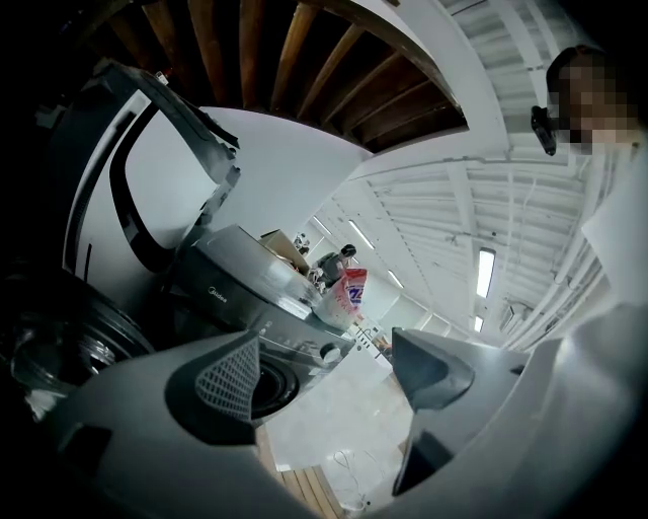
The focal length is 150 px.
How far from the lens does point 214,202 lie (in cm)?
96.3

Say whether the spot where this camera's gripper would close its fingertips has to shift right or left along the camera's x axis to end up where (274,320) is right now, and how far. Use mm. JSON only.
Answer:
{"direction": "left", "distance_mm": 132}

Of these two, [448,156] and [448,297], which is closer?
[448,156]

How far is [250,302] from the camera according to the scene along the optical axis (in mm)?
309

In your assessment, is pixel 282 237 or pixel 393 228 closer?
pixel 282 237

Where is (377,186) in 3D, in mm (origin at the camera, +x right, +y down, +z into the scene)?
(886, -1267, 2453)

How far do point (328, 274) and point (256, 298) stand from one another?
1.751 meters

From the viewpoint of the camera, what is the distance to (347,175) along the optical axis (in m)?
1.792

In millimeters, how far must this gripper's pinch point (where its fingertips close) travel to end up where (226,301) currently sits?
287

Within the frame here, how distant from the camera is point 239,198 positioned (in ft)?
4.541

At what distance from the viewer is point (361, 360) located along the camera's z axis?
2532 mm

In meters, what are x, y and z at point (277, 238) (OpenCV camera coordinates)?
(-0.407, -0.165, 1.240)

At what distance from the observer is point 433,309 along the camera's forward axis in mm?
5022

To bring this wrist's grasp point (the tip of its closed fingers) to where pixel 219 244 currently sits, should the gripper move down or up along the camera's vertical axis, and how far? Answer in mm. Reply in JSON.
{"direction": "up", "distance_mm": 89}

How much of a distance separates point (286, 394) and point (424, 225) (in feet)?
9.320

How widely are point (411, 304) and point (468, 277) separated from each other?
379.6 cm

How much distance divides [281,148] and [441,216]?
2.271m

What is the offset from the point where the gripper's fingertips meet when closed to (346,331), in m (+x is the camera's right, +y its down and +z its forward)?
(0.069, 0.228, 0.435)

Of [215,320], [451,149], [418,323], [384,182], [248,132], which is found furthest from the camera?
[418,323]

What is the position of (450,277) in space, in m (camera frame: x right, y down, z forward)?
(2.704, 0.416, 2.796)

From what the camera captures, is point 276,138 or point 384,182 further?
point 384,182

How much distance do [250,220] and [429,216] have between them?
2497 millimetres

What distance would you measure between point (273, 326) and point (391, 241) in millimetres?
3870

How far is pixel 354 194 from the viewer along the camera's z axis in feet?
10.420

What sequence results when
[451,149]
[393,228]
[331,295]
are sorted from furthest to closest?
1. [393,228]
2. [451,149]
3. [331,295]

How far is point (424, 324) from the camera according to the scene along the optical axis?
4.955 meters

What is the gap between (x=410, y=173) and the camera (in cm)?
149.2
